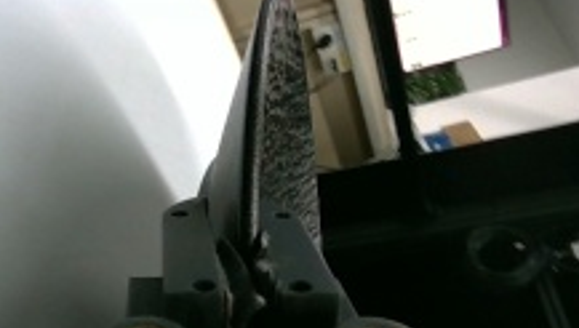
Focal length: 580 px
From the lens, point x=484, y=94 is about 8.0 ft away.
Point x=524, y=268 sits 4.4 ft from the camera.
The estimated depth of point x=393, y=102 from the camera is 4.1 ft.
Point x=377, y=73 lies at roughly 5.0 ft from the camera.
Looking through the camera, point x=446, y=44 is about 5.7 ft away.
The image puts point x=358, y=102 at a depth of 5.2 ft.
